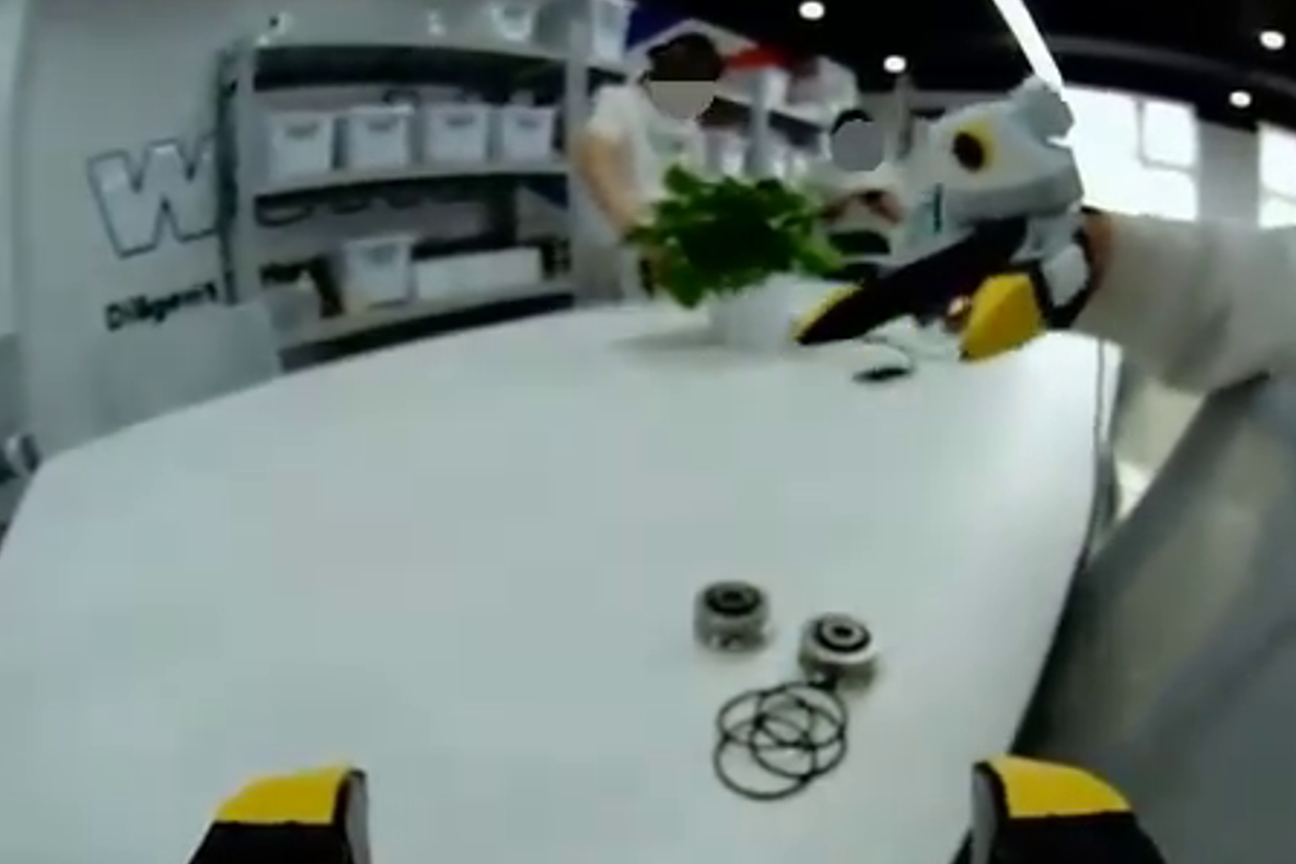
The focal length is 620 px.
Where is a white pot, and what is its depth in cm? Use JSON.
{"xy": [749, 320], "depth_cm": 98.7}
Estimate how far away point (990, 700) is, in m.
0.266
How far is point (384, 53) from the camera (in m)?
1.766
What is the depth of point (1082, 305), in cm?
27.7
